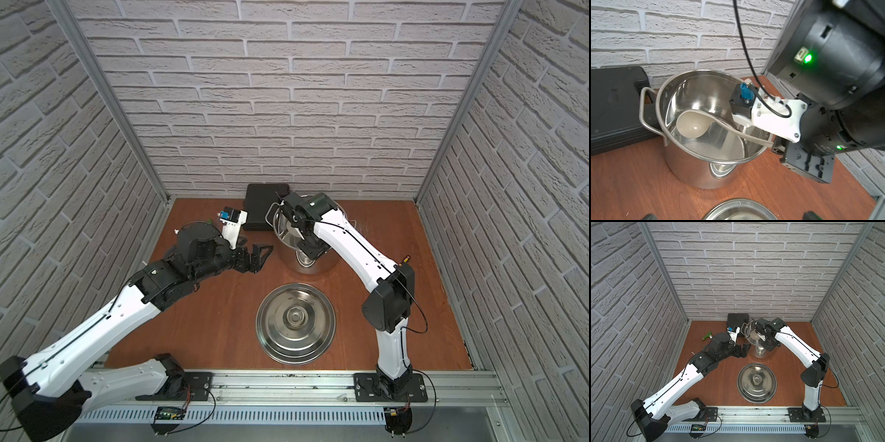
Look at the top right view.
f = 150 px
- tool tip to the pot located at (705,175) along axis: 7.4 inches
